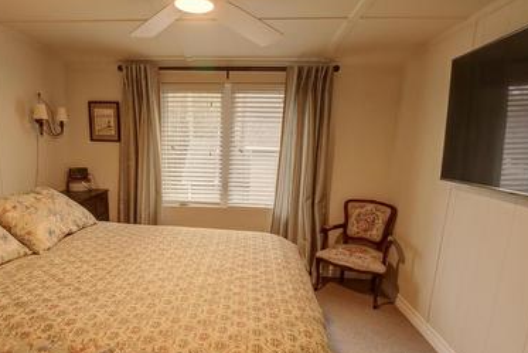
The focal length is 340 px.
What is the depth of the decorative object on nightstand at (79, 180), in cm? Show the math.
Endpoints: (66, 179), (92, 179)
Real size ≈ 27.0 cm
Size in the image = 92 - 66 = 26 px
Distance from the camera = focal length × real size / size in the image = 340 × 27.0 / 26 = 353.1 cm
